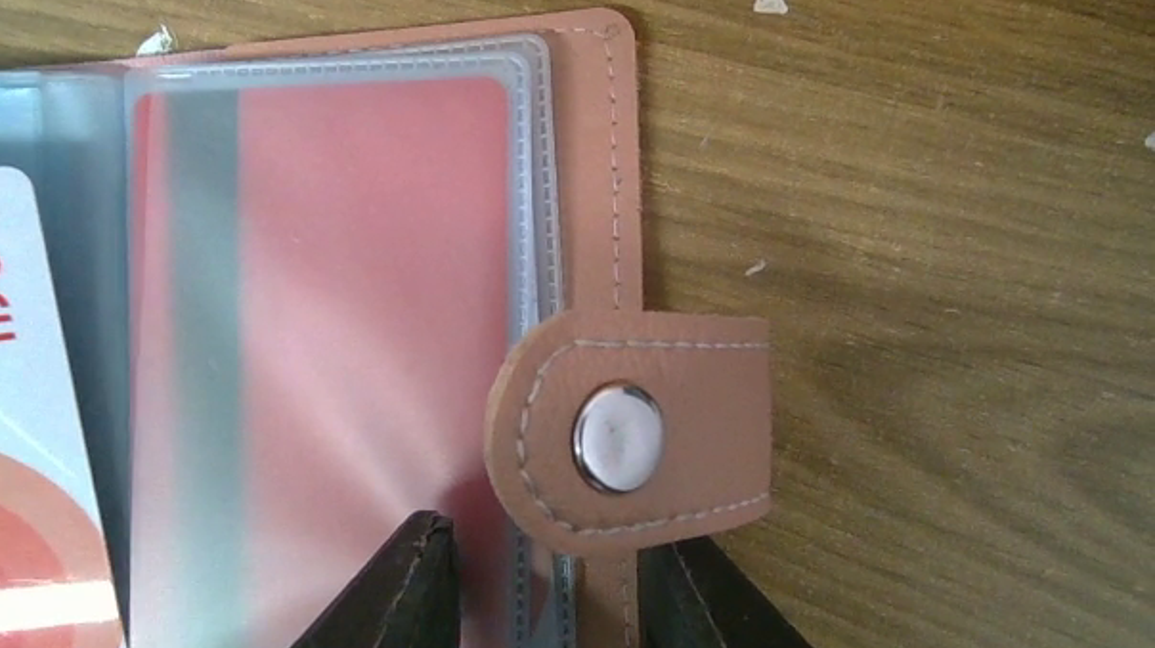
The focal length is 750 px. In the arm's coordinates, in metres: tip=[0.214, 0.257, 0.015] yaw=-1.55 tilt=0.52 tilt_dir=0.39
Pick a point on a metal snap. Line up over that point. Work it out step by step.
Metal snap: at (616, 436)
Spot straight below the gripper: (549, 554)
Gap right in the picture ≈ 0.011 m
Gap up in the picture ≈ 0.020 m
Picture right, in the arm's axes = (cos(yaw), sin(yaw)) = (cos(-1.55), sin(-1.55)) = (0.021, -1.000)
Picture up, in the arm's axes = (-sin(yaw), cos(yaw)) = (1.000, 0.021)
Move = gap right · picture right + gap up · picture up = 0.011 · (0.021, -1.000) + 0.020 · (1.000, 0.021) = (0.020, -0.011) m
Goal = tip + move = (0.214, 0.257) + (0.020, -0.011) = (0.234, 0.246) m
Distance to move = √(0.020² + (-0.011)²) = 0.023 m
Lined up already (within 0.02 m)? 0.023 ≥ 0.02, so no
